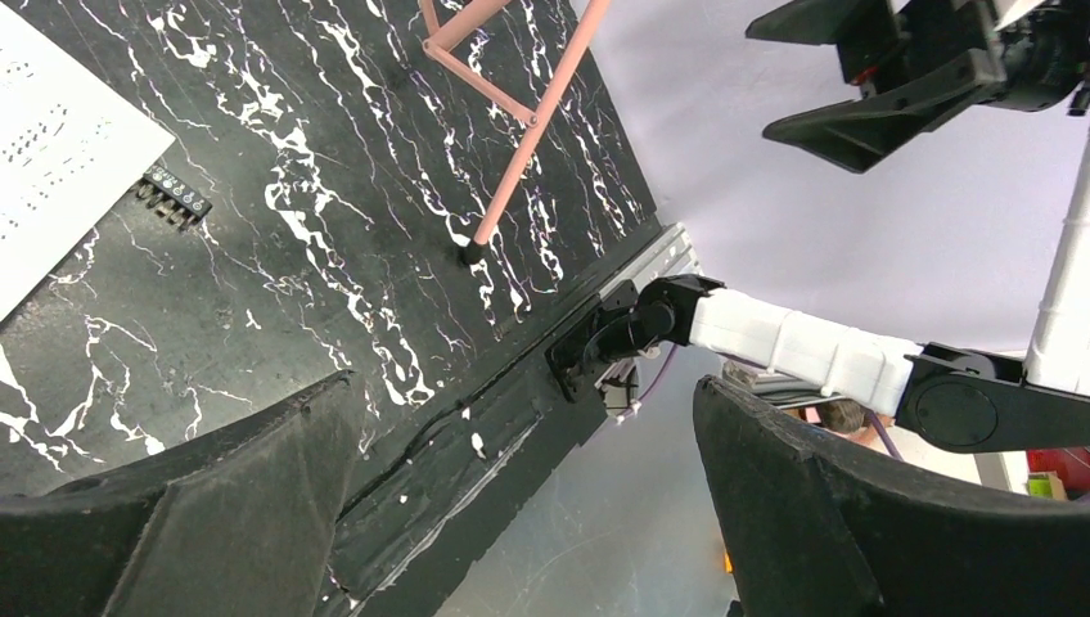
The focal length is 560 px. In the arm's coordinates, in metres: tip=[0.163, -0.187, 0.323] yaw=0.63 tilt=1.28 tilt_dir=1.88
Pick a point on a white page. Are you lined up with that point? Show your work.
White page: at (81, 142)
Going straight down, the gripper lands at: (182, 428)
Offset right in the image ≈ -0.083 m
Offset up in the image ≈ 0.157 m
Image right, in the arm's axes = (cos(yaw), sin(yaw)) = (cos(0.63), sin(0.63)) = (0.808, 0.589)
Image up, in the arm's axes = (-sin(yaw), cos(yaw)) = (-0.589, 0.808)
Move = offset right * image right + offset up * image up = -0.083 * (0.808, 0.589) + 0.157 * (-0.589, 0.808) = (-0.160, 0.078) m
New position = tip + move = (0.163, -0.187) + (-0.160, 0.078) = (0.003, -0.109) m
Length of the move = sqrt((-0.160)^2 + 0.078^2) = 0.178 m
Lined up (within 0.02 m)? 0.178 >= 0.02, so no
